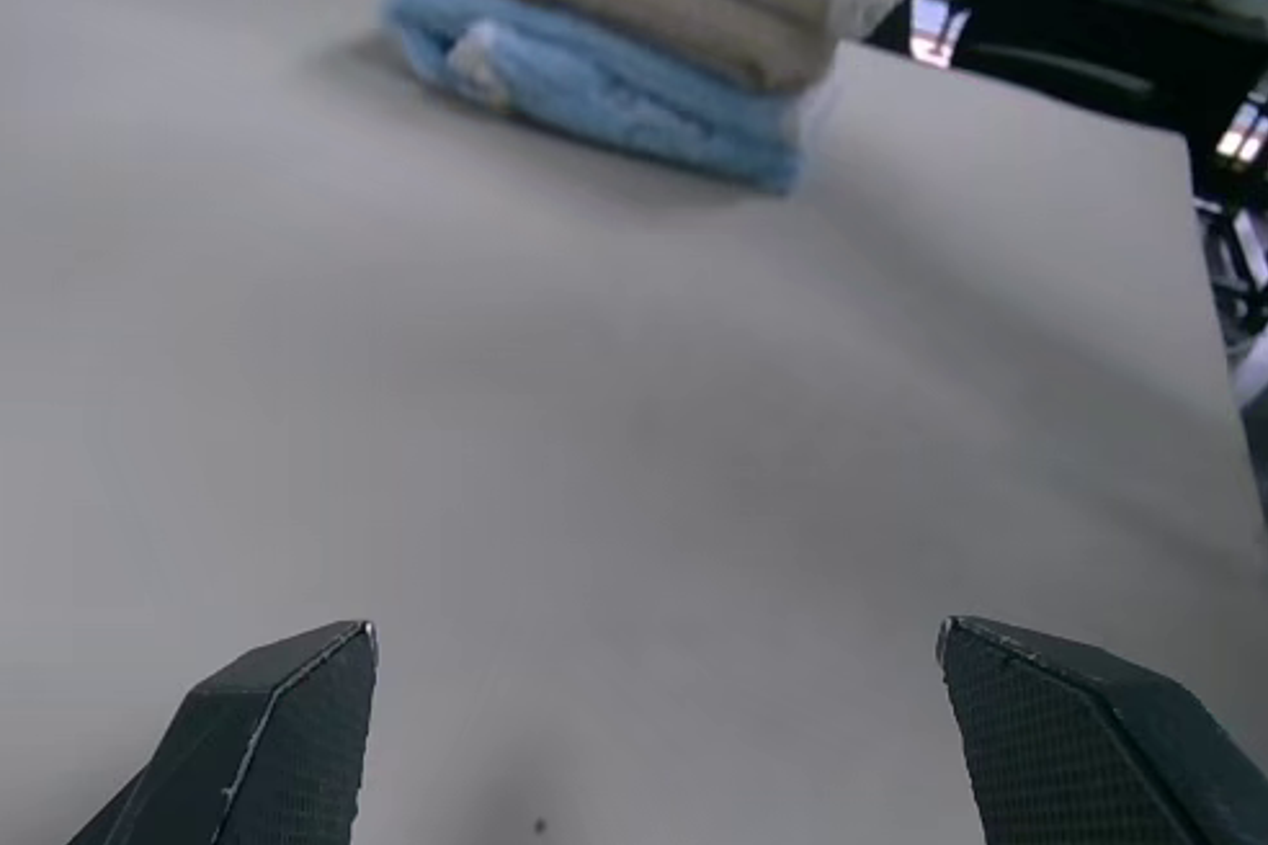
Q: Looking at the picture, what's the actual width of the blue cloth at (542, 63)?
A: roughly 3.7 centimeters
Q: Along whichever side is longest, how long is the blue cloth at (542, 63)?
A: roughly 16.5 centimeters
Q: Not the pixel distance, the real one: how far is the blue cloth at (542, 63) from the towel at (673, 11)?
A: roughly 5.0 centimeters
